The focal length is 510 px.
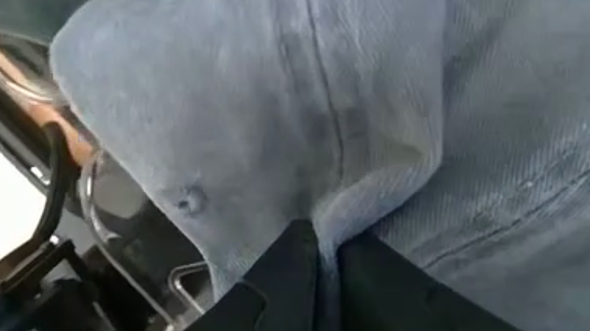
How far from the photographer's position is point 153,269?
214 mm

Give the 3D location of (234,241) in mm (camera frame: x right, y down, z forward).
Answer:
(-15, 19, 124)

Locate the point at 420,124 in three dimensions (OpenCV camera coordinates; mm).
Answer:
(27, -9, 114)

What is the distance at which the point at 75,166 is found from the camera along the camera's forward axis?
0.289 metres

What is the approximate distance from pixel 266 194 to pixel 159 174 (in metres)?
0.026

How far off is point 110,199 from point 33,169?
8.9 cm

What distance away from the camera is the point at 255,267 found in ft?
0.258

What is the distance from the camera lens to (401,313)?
68 mm

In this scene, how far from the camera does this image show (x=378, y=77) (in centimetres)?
11.3

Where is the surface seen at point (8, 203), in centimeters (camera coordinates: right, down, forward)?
(-18.9, 2.5, 31.9)

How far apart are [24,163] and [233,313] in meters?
0.288

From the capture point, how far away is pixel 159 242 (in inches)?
8.83

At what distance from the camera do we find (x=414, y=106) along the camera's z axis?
0.114 meters

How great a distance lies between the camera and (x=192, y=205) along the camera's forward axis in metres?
0.123

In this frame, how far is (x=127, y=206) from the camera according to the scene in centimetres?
24.5
